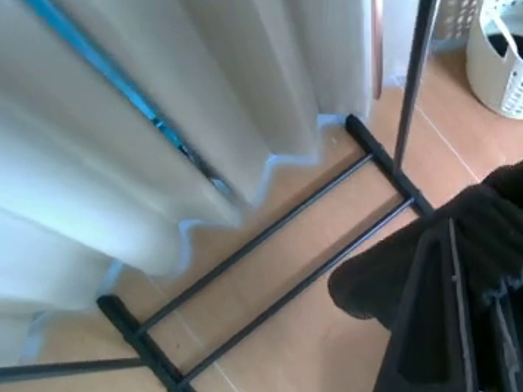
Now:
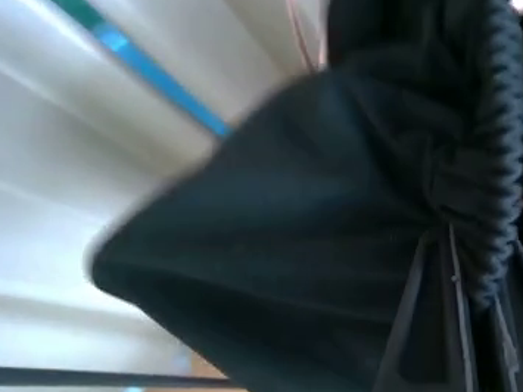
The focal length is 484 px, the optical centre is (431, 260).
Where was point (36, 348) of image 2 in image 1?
out of view
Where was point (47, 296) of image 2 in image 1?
out of view
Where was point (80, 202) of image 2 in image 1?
out of view
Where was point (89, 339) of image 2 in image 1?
out of view
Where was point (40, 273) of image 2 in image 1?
out of view
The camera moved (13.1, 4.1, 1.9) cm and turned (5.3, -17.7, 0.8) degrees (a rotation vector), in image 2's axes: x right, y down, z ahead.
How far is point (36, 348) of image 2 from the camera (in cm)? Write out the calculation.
Same point in image 1: out of view, so can't triangulate
Depth by eye ≈ 92.3 cm
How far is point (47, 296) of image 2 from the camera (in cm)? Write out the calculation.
Same point in image 1: out of view, so can't triangulate
Depth by eye ≈ 85.7 cm
